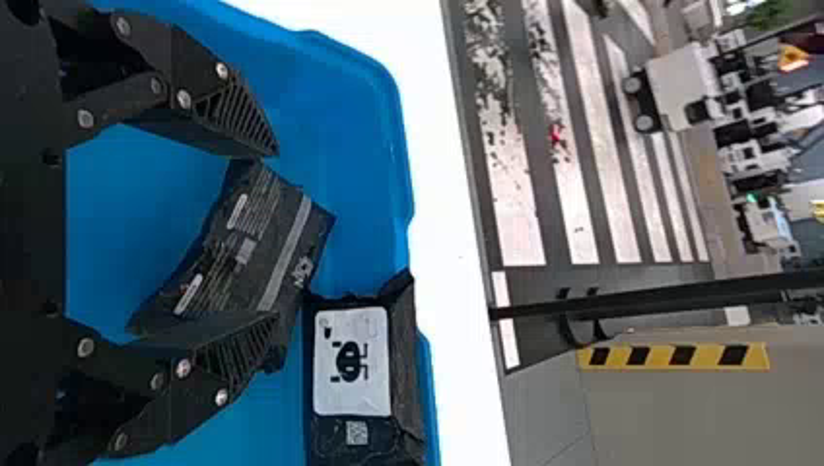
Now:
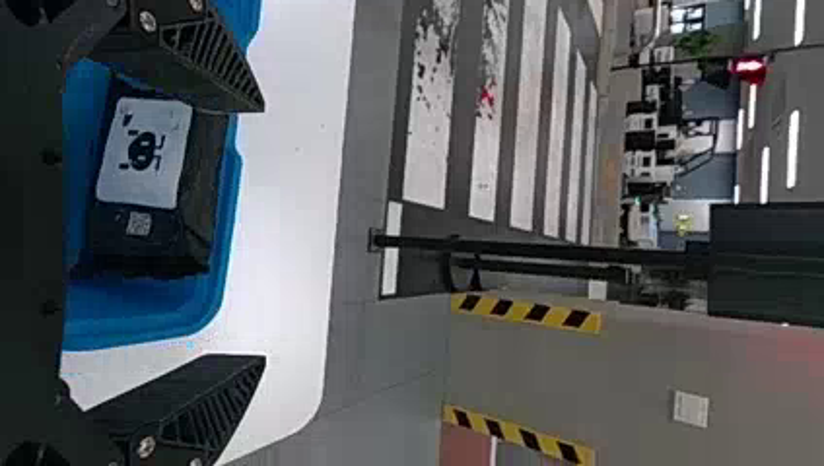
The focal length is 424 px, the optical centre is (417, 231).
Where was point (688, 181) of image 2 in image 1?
[810, 160]
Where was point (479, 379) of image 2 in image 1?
[634, 442]
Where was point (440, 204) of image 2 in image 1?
[540, 261]
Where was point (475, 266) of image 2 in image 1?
[594, 317]
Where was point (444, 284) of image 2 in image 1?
[566, 342]
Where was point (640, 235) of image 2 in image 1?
[767, 234]
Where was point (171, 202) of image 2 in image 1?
[386, 410]
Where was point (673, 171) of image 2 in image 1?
[786, 155]
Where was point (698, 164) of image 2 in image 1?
[815, 138]
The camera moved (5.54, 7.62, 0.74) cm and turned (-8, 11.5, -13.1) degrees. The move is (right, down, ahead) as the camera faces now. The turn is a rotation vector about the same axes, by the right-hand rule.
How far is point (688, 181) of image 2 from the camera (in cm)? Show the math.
In image 1: (810, 160)
Lens distortion: small
Corrected for the turn = (810, 160) rotated by (8, -11.5, 13.1) degrees = (691, 184)
Disparity in x = 691 - 688 = 3 px, too small to triangulate
Depth ≈ 710.5 cm
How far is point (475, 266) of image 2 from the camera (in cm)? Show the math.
In image 1: (594, 317)
Lens distortion: small
Corrected for the turn = (594, 317) rotated by (8, -11.5, 13.1) degrees = (483, 279)
Disparity in y = 279 - 266 = 13 px
Pixels from centre = 279 - 231 = 48 px
Depth = (focal length × move down - pixels from centre × move ahead) / disparity = (424 × 7.62 - 48 × 0.74) / 13 = (3230.88 - 35.52) / 13 = 3195.36 / 13 = 245.8 cm
